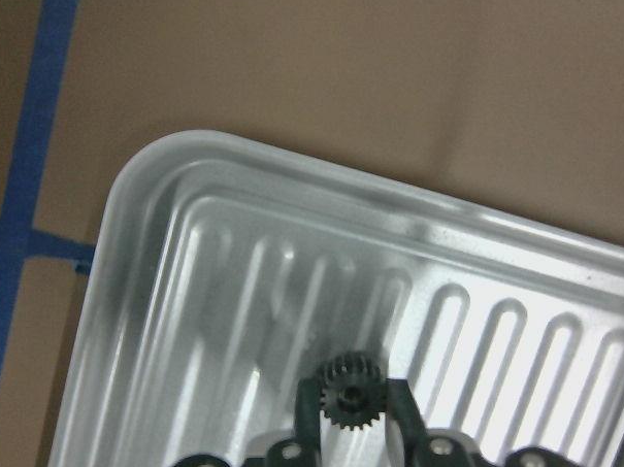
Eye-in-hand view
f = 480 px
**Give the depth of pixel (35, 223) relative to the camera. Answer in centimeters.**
Roughly 15.0 cm from the viewpoint.

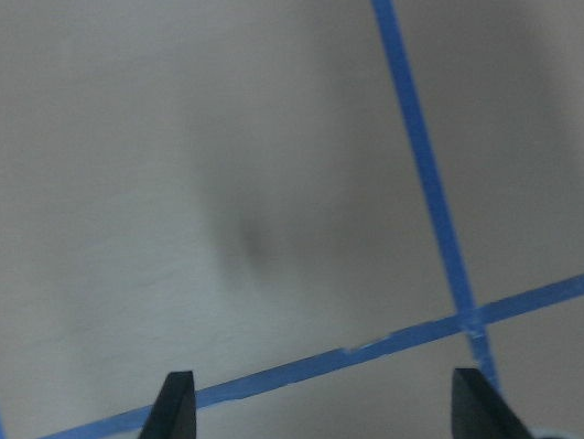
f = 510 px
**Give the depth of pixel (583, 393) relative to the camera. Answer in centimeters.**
Roughly 25.9 cm from the viewpoint.

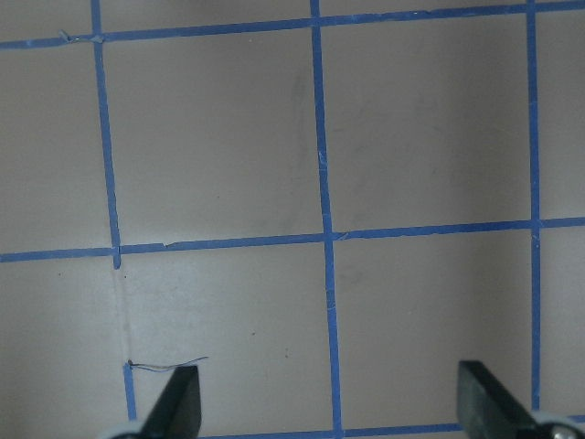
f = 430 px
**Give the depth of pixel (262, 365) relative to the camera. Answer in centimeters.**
Roughly 50.5 cm from the viewpoint.

